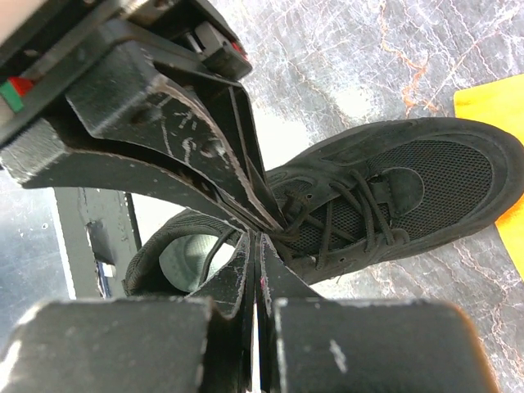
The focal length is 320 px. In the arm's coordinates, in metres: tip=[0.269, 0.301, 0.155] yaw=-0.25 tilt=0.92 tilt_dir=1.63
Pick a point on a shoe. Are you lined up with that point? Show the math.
Shoe: at (382, 191)
Going straight down, the gripper lands at: (317, 219)
Gap right in the picture ≈ 0.055 m
Gap up in the picture ≈ 0.023 m
Picture right, in the arm's axes = (cos(yaw), sin(yaw)) = (cos(-0.25), sin(-0.25)) = (0.969, -0.247)
Picture up, in the arm's axes = (-sin(yaw), cos(yaw)) = (0.247, 0.969)
Move = gap right × picture right + gap up × picture up = 0.055 × (0.969, -0.247) + 0.023 × (0.247, 0.969) = (0.059, 0.009) m
Goal = tip + move = (0.269, 0.301) + (0.059, 0.009) = (0.328, 0.310) m
Distance to move = √(0.059² + 0.009²) = 0.060 m
Lined up (within 0.02 m)? 0.060 ≥ 0.02, so no
